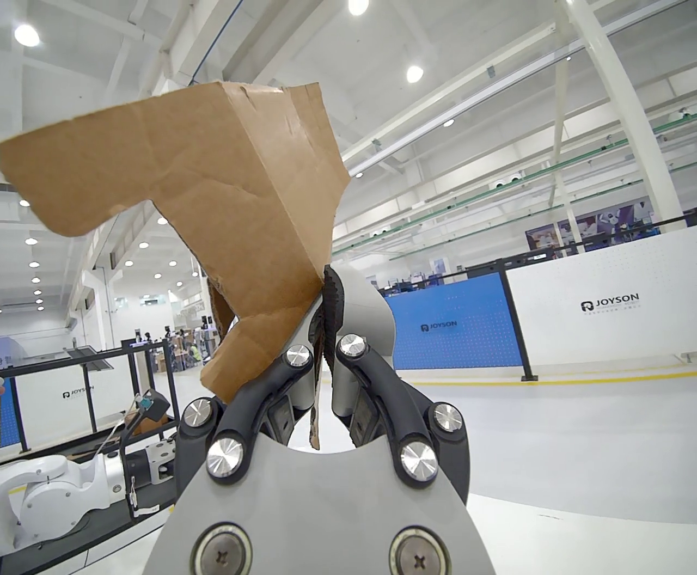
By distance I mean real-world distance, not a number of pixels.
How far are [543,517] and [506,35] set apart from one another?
4.299 meters

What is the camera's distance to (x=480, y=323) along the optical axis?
8.328 ft

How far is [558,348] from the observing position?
2.152 meters

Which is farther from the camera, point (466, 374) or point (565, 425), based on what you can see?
point (466, 374)

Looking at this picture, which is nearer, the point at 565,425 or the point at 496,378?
the point at 565,425

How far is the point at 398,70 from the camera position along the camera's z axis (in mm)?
3160

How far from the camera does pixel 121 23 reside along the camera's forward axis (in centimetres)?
215.3

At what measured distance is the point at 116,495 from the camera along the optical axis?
13.94 inches

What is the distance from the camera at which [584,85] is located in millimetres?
3277

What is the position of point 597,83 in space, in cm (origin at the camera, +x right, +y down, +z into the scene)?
(363.8, -262.6, 318.3)

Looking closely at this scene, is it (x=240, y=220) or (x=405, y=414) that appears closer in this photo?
(x=405, y=414)

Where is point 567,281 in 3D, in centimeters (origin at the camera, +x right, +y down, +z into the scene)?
(193.2, 5.9, 205.9)

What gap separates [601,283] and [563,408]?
1028mm

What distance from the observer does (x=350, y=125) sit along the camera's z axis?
3.978 metres

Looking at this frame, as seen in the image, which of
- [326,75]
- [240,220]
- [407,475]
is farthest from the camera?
[326,75]

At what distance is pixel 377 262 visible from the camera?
5.472 m

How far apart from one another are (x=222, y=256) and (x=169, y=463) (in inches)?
19.95

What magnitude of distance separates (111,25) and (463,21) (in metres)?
3.432

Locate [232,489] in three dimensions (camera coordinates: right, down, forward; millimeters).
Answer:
(-21, 46, 54)

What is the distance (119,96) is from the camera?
9.386ft

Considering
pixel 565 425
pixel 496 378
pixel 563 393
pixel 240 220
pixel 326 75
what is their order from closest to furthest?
pixel 240 220
pixel 565 425
pixel 563 393
pixel 496 378
pixel 326 75

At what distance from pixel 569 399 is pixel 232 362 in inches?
102.43

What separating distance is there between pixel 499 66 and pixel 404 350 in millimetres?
3646
